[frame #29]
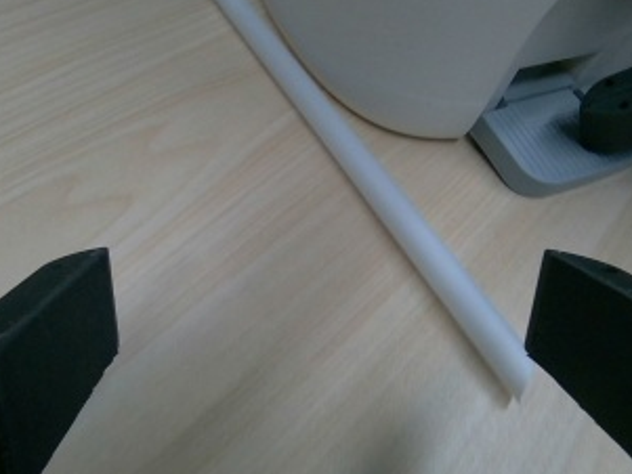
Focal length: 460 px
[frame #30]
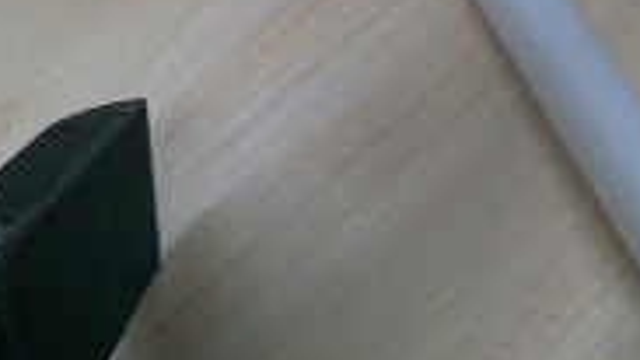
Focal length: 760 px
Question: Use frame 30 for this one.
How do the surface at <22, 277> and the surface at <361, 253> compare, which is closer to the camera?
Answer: Looking at the surface at <22, 277> and the surface at <361, 253>, the camera sits closer to the surface at <22, 277>.

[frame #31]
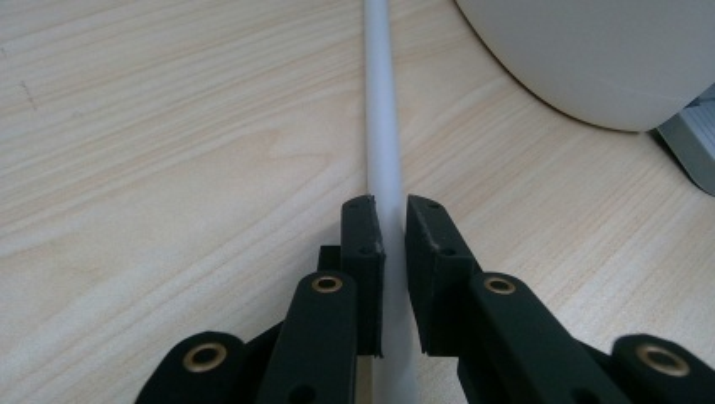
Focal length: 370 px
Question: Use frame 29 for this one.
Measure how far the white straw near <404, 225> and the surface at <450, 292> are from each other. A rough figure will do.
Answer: The actual distance between the white straw near <404, 225> and the surface at <450, 292> is close to 1 inch.

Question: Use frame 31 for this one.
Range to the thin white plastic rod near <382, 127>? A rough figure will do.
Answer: The z-distance from the camera to the thin white plastic rod near <382, 127> is 5 inches.

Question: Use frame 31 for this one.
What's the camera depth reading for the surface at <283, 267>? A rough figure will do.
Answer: Measured from the camera, the surface at <283, 267> is 4 inches away.

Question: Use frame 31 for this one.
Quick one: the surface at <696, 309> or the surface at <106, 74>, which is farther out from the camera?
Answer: Of the surface at <106, 74> and the surface at <696, 309>, the one sitting further away is the surface at <106, 74>.

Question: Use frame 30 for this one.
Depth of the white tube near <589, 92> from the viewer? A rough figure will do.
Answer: The white tube near <589, 92> lies at roughly 4 inches from the camera.

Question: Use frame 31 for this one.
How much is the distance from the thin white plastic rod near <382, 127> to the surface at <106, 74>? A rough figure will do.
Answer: As the crow flies, the thin white plastic rod near <382, 127> to the surface at <106, 74> is 5 inches.

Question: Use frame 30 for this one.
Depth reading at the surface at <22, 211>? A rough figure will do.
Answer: Judging by eye, the surface at <22, 211> is 3 inches from the camera.

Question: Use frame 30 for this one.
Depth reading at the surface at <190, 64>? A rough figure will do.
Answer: Relative to the camera, the surface at <190, 64> sits at a depth of 5 inches.

